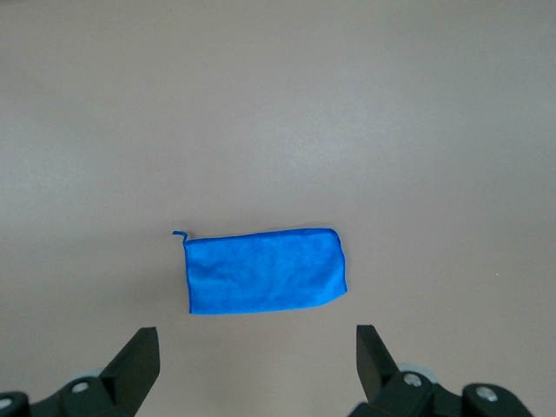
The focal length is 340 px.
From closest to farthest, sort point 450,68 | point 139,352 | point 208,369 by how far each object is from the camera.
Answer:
point 139,352 < point 450,68 < point 208,369

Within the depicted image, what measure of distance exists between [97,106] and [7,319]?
0.440 metres

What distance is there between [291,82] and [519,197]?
0.474m

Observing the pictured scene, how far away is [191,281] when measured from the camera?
63.0 cm

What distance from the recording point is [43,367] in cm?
64.9

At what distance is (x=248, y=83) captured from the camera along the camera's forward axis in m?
0.596

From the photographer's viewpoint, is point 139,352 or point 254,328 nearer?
point 139,352

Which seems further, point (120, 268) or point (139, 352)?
point (120, 268)

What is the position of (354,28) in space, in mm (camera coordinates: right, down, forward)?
(131, -320, 587)

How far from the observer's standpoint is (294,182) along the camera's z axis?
2.024 feet

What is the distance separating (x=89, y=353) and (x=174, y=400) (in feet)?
0.619

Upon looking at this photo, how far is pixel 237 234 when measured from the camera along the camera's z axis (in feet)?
2.059

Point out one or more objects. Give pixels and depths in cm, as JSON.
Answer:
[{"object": "towel", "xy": [265, 271], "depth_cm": 63.2}]

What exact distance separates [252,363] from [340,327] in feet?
0.614

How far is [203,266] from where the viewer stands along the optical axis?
62.7 cm

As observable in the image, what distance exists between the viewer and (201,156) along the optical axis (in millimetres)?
609

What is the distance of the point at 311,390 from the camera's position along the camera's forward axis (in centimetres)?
66.3

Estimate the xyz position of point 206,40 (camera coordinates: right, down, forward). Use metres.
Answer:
(-0.130, -0.298, 0.587)
